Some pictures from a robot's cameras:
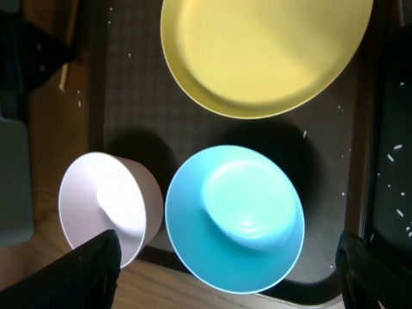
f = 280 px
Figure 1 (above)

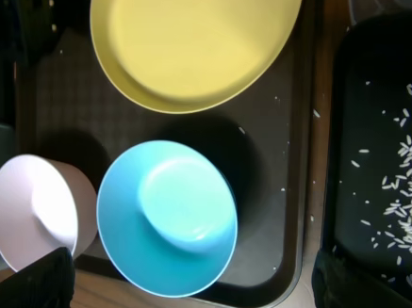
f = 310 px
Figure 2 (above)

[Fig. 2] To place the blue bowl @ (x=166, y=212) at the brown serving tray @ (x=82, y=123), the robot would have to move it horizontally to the left in the image.
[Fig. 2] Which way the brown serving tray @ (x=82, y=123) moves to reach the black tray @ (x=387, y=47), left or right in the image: right.
